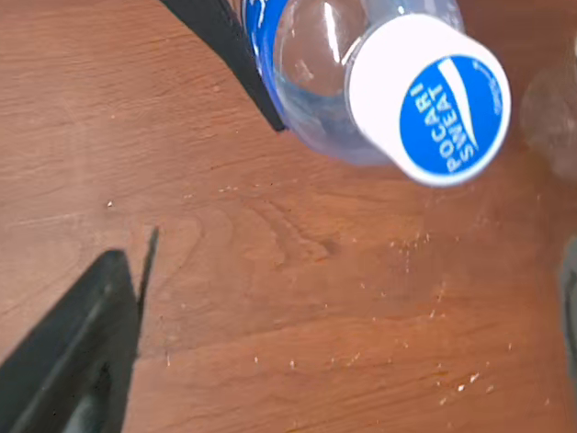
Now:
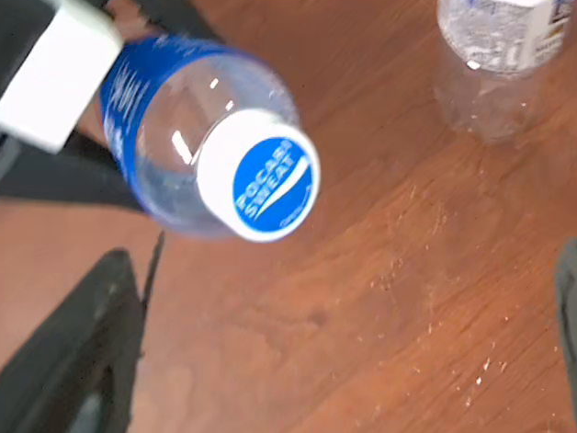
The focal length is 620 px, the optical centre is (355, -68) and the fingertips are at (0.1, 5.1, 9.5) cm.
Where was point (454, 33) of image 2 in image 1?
out of view
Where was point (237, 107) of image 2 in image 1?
[419, 14]
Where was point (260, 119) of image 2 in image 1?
[454, 36]
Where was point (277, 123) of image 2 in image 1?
[474, 49]
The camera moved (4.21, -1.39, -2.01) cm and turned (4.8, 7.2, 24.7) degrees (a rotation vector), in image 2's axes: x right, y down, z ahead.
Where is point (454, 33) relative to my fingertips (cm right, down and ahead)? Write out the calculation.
Same point in image 1: out of view, so can't triangulate
Estimated depth ≈ 31.4 cm
Right of the camera ≈ 5.0 cm
Down from the camera ≈ 4.8 cm
Offset = (right, down, depth) − fingertips = (5.0, 4.8, 31.4) − (0.1, 5.1, 9.5) = (4.9, -0.3, 21.9) cm
Between the fingers? no
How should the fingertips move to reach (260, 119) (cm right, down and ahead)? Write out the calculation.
Same point in image 1: (454, 36)
Lens distortion: small
Corrected for the turn = (454, 36) rotated by (-4.8, -7.2, -24.7) degrees = (424, 52)
Shift in x = 424 − 260 = 164 px
Pixels from centre = 424 − 355 = 69 px
Depth = (focal length × move right − pixels from centre × move ahead) / shift = (620 × 4.21 − 69 × (-2.01)) / 164 = (2610.2 − (-138.69)) / 164 = 2748.89 / 164 = 16.8 cm
Right of the camera ≈ -2.6 cm
Down from the camera ≈ 4.7 cm
Offset = (right, down, depth) − fingertips = (-2.6, 4.7, 16.8) − (0.1, 5.1, 9.5) = (-2.7, -0.4, 7.3) cm
Between the fingers? no
